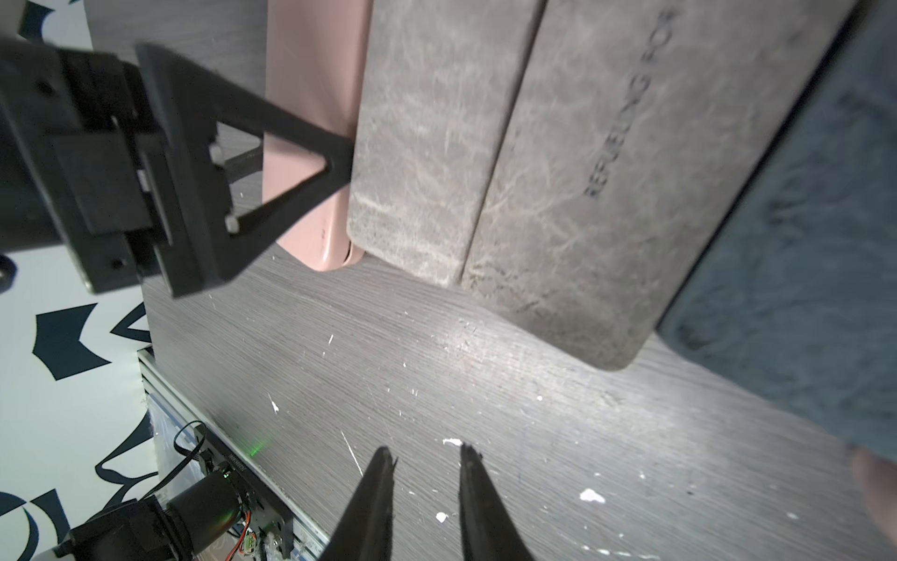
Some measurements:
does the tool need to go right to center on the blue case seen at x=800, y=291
yes

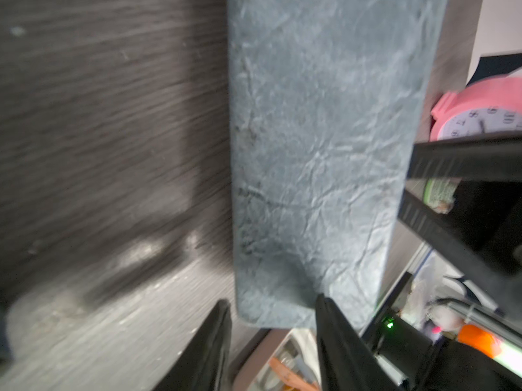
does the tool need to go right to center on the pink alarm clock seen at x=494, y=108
yes

